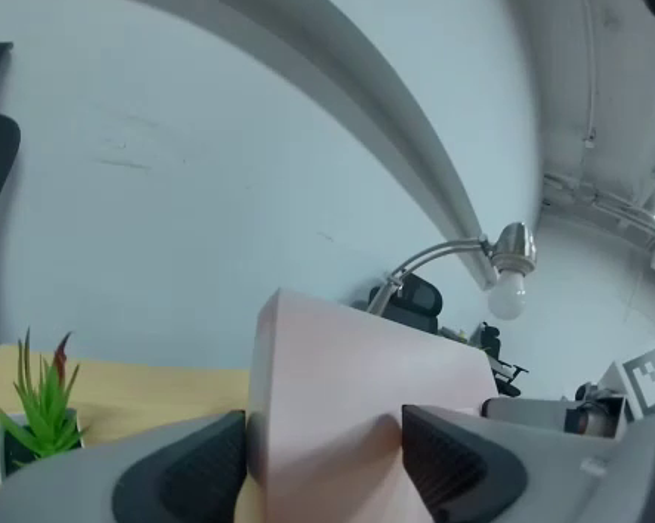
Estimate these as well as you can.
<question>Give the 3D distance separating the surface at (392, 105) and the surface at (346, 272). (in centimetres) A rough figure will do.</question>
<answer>About 63 centimetres</answer>
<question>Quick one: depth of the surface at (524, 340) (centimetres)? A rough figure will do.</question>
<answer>About 245 centimetres</answer>
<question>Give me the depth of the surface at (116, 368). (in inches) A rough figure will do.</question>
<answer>About 8 inches</answer>
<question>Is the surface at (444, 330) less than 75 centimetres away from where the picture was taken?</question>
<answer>No</answer>
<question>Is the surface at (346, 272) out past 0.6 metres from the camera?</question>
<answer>Yes</answer>
